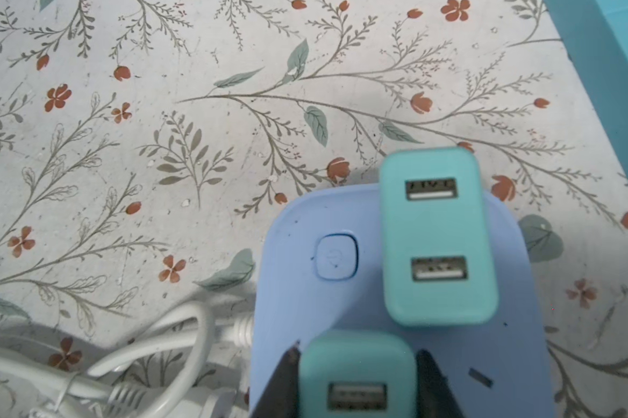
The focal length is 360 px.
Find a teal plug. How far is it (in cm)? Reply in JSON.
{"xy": [357, 413], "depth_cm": 7.6}
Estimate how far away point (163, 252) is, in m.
0.17
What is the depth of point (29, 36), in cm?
23.2
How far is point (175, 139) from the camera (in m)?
0.19
